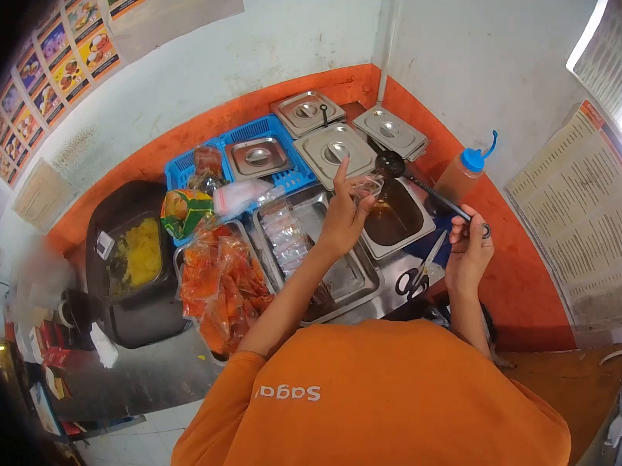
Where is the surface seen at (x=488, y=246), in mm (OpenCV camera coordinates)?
(246, 19, 266)

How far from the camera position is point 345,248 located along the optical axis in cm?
35.1

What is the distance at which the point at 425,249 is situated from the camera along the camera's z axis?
1.716 feet

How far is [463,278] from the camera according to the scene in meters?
0.269

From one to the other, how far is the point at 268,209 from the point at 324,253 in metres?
0.259

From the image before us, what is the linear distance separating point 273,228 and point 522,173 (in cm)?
57.7

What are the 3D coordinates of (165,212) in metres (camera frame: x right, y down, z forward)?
(-0.338, -0.047, 0.477)

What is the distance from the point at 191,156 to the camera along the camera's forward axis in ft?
2.123

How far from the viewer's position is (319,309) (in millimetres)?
492

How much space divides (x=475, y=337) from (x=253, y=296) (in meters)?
0.405

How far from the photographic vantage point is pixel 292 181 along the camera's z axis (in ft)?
2.100

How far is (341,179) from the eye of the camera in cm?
34.7

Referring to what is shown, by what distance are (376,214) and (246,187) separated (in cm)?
33.6

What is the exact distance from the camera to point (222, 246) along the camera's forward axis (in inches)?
20.11

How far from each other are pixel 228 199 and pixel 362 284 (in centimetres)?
37.6

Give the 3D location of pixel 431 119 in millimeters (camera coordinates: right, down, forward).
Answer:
(321, -315, 537)

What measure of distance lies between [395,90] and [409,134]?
19.3cm

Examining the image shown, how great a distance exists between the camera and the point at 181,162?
64.3 centimetres
